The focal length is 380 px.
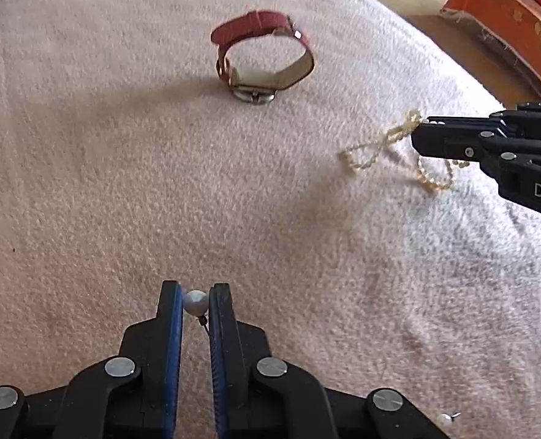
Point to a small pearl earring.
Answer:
(195, 300)

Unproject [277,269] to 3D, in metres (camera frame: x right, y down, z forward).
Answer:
(0.004, 0.022, 0.170)

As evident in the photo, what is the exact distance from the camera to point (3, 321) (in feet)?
0.40

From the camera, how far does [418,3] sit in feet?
4.60

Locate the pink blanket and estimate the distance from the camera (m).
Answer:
(69,179), 0.165 m

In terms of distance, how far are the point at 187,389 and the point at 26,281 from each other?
3.17 inches

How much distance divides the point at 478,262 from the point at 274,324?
137 mm

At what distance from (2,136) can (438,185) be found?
26.7cm

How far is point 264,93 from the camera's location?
0.23 m

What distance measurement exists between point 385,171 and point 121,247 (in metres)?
0.16

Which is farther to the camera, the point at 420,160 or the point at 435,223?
the point at 420,160

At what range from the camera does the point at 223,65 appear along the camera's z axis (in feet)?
0.70

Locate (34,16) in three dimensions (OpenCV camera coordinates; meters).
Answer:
(-0.189, -0.171, 0.235)

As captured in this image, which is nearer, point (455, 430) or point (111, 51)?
point (455, 430)

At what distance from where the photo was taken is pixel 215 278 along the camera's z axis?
0.16 meters

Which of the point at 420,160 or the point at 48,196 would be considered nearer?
the point at 48,196

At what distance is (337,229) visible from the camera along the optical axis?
0.19m

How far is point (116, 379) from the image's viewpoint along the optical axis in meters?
0.07

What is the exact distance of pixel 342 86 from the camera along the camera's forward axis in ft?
0.86
